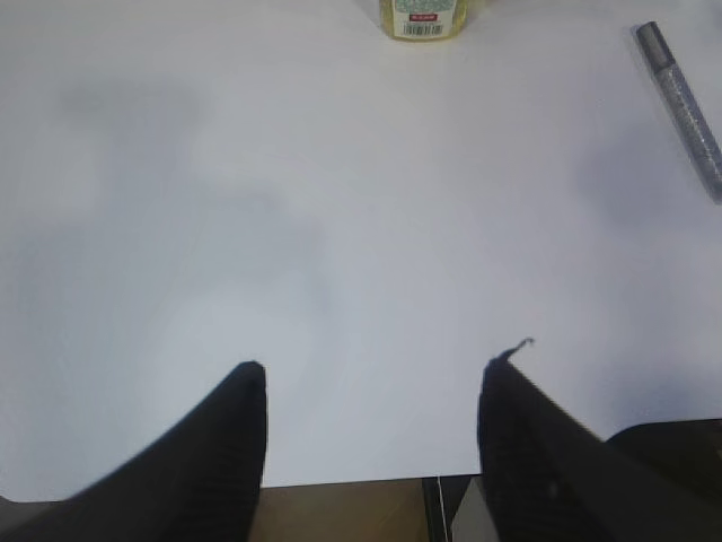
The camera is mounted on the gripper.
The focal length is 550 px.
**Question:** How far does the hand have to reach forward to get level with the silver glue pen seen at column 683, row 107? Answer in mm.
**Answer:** Approximately 281 mm.

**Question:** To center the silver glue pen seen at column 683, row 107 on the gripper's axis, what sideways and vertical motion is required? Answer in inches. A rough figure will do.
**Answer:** 8 in to the right and 1 in up.

